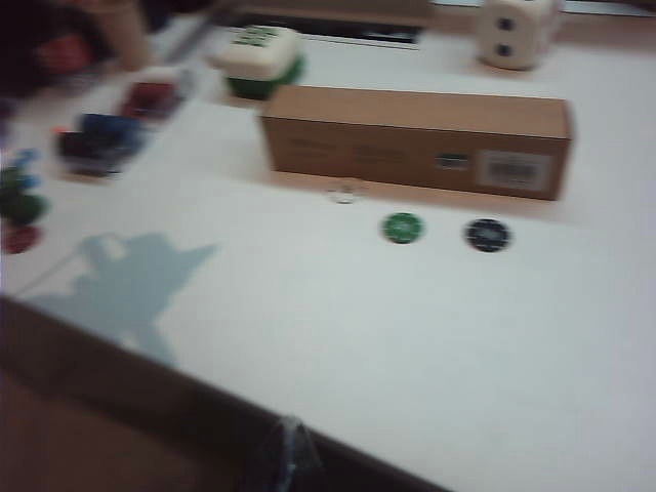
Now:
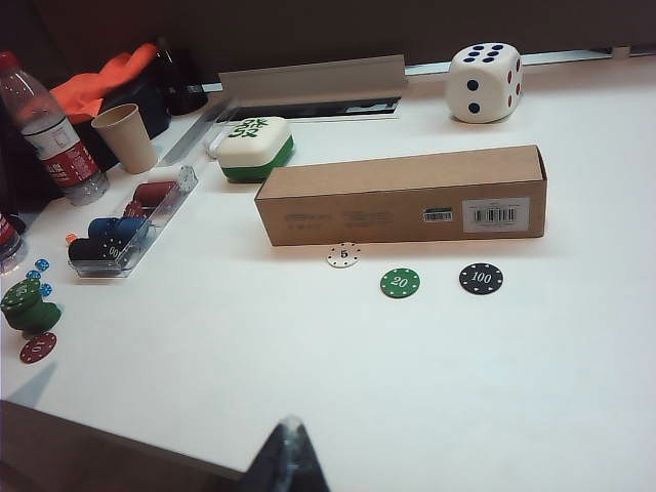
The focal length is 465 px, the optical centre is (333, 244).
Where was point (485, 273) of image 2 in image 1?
[492, 230]
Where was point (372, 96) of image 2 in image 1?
[394, 22]
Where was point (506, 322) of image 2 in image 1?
[506, 281]
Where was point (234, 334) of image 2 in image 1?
[224, 257]
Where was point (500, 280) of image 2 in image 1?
[508, 239]
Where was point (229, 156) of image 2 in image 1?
[232, 65]
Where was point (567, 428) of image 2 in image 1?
[552, 394]
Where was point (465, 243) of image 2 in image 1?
[476, 196]
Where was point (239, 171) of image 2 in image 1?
[242, 83]
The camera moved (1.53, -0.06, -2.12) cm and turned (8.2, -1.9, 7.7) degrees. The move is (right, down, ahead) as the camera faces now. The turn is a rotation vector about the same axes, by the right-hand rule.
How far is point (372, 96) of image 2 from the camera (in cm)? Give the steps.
Same point in image 1: (394, 22)
Lens distortion: small
Without the rotation = (394, 22) rotated by (-8.2, 1.9, -7.7) degrees = (381, 91)
Disparity in x = 381 − 372 = 9 px, too small to triangulate
Depth ≈ 80.3 cm
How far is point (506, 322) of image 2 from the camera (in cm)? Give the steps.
Same point in image 1: (506, 281)
Lens distortion: small
Without the rotation = (506, 281) rotated by (-8.2, 1.9, -7.7) degrees = (535, 324)
Disparity in x = 535 − 506 = 29 px
Pixels from centre = 535 − 333 = 202 px
Depth = (focal length × move right − pixels from centre × move ahead) ÷ disparity = (465 × 1.53 − 202 × (-2.12)) ÷ 29 = (711.45 − (-428.24)) ÷ 29 = 1139.69 ÷ 29 = 39.3 cm
